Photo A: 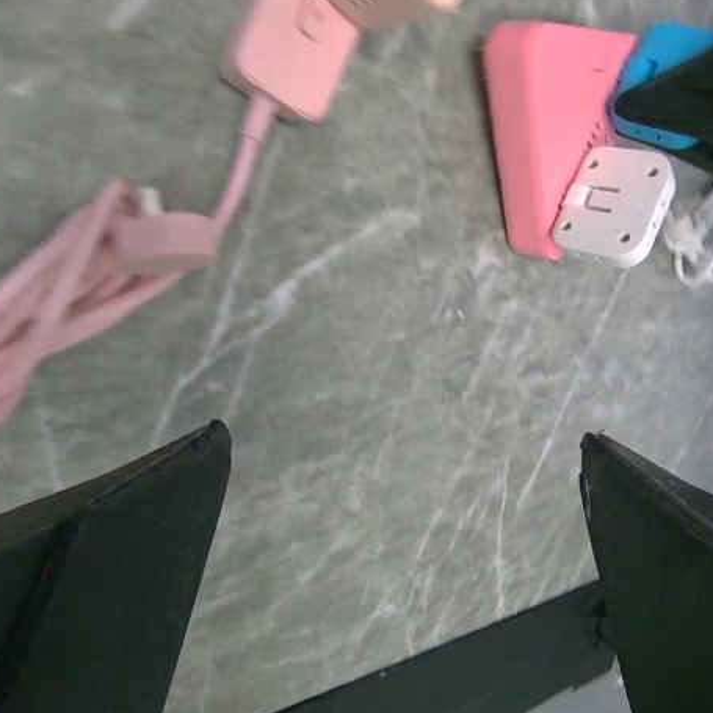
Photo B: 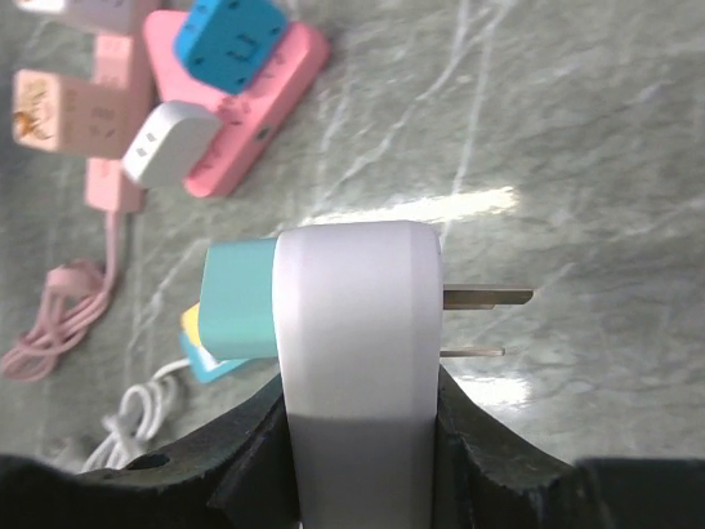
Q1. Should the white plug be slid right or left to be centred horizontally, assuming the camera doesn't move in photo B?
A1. right

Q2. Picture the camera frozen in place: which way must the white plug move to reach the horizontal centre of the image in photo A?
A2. left

